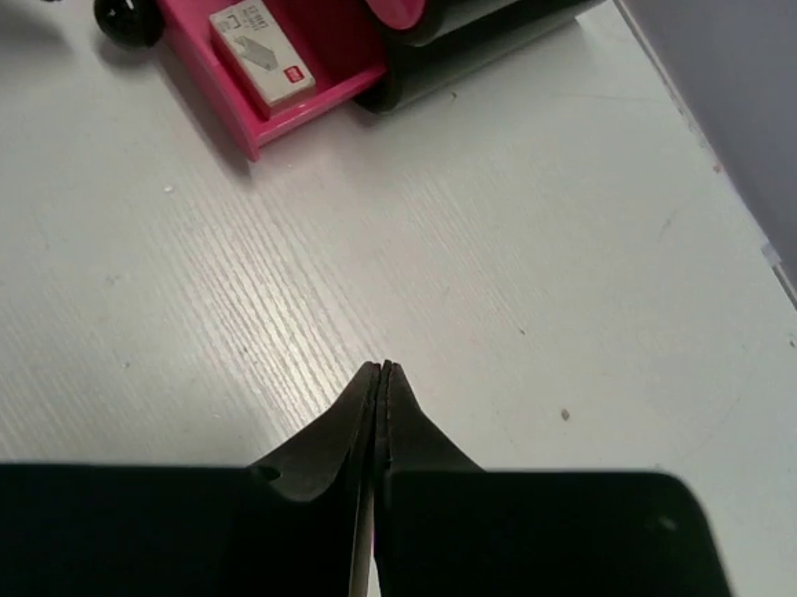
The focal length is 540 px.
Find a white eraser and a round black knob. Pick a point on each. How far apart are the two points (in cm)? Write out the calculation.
White eraser: at (246, 29), depth ≈ 27.1 cm
Round black knob: at (130, 18), depth ≈ 25.0 cm
Offset across the image ≈ 4.9 cm
Depth offset = 27.1 − 25.0 = 2.1 cm
Straight-line distance = √(offset across the image² + depth offset²) = √(4.9² + 2.1²) = 5.3 cm
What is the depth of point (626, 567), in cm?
3.0
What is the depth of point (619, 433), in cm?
33.1
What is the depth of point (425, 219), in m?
0.316
